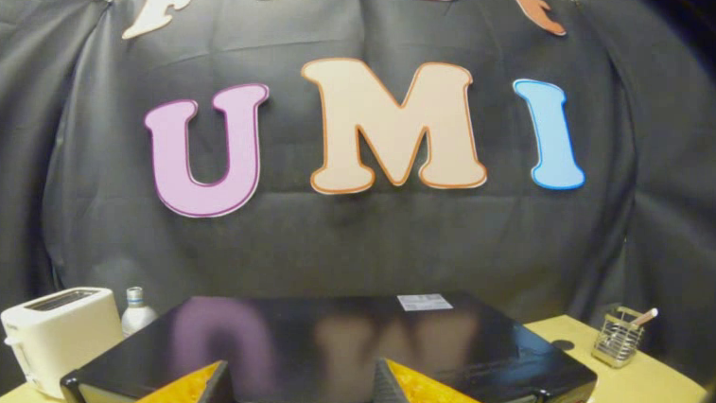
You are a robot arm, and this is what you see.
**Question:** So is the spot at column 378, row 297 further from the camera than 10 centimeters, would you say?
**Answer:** Yes

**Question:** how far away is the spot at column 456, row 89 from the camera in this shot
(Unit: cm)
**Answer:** 60.1 centimeters

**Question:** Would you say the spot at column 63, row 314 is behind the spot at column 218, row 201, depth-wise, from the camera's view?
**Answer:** No

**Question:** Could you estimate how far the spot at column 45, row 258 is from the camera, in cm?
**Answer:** 49.4 centimeters

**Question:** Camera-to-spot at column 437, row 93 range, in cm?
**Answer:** 59.7 centimeters

